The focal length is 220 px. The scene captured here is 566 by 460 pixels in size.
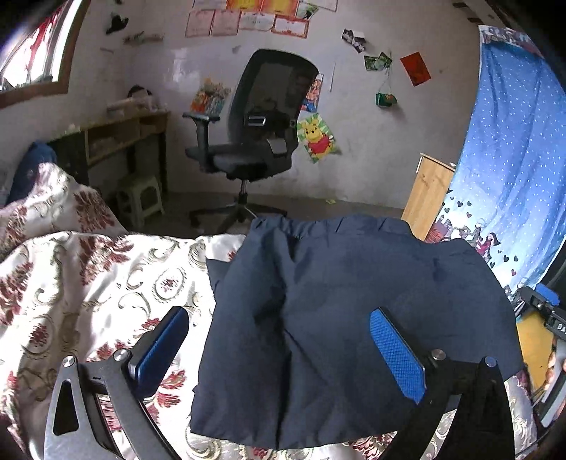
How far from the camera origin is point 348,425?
5.69 inches

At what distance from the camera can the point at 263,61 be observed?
0.59 metres

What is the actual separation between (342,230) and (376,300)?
4.47 inches

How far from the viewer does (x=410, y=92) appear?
4.768 ft

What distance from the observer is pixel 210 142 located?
152.2 centimetres

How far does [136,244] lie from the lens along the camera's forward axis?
0.40m

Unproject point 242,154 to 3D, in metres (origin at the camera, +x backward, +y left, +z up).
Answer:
(-0.875, 0.162, 0.395)

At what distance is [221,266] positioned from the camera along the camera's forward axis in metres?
0.33

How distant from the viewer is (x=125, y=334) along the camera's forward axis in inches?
9.88

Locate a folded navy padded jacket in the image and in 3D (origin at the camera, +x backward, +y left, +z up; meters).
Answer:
(353, 318), at (-0.202, -0.074, -0.073)

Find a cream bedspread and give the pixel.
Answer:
(63,268)

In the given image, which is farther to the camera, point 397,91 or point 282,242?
point 397,91

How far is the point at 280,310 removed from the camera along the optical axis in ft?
0.72

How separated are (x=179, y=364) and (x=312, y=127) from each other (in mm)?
1851

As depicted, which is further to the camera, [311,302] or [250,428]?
[311,302]

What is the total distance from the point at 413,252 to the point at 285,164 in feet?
2.76

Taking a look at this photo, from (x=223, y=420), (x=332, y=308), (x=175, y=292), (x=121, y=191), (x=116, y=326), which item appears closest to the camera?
(x=223, y=420)

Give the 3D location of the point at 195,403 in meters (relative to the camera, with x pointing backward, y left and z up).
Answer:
(-0.141, 0.073, -0.136)

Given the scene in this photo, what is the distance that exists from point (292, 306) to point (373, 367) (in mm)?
105
